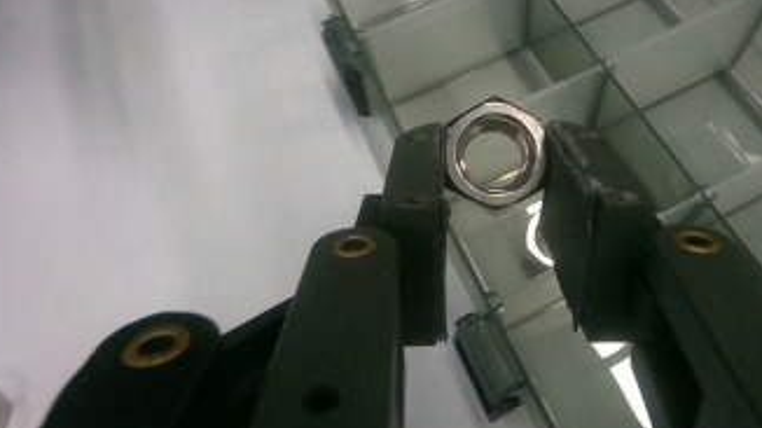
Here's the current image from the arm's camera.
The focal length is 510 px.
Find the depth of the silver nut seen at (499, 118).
About 9 cm.
